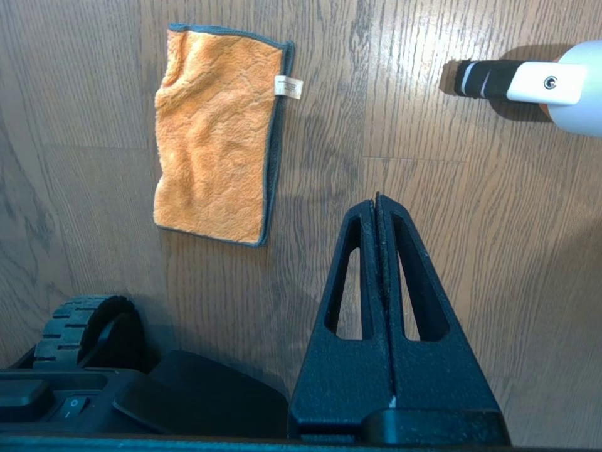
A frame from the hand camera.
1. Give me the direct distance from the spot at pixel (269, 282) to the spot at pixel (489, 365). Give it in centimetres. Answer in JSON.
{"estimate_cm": 33.3}
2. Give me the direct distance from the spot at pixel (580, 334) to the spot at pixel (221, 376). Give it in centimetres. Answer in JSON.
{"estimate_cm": 49.5}
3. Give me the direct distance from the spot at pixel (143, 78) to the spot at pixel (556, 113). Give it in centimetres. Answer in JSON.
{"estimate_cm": 41.8}
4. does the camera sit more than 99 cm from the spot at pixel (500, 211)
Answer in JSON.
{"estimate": false}
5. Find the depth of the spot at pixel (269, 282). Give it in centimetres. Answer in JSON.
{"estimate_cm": 53.7}
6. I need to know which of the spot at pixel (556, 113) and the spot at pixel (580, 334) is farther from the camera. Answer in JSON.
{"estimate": "spot at pixel (580, 334)"}
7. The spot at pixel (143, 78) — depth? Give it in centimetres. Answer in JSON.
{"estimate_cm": 46.3}
